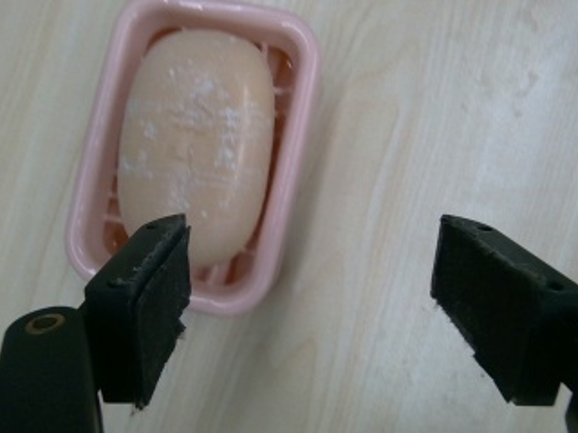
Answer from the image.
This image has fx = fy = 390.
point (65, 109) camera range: 18 cm
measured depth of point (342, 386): 18 cm
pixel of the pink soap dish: (298, 127)
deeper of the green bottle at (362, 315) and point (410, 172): not in the image
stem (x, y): not found
